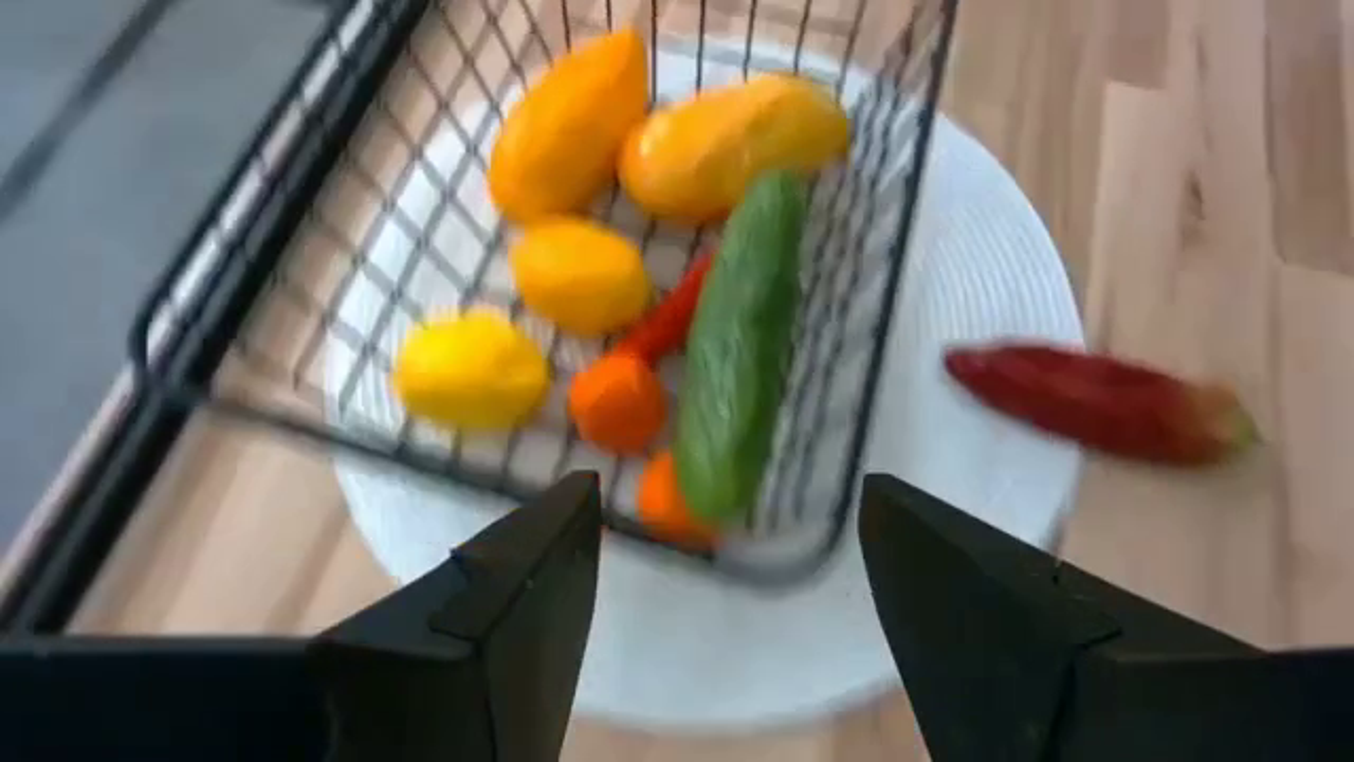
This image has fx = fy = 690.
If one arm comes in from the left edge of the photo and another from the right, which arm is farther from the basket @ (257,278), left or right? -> right
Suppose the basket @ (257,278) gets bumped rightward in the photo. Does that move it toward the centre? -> yes
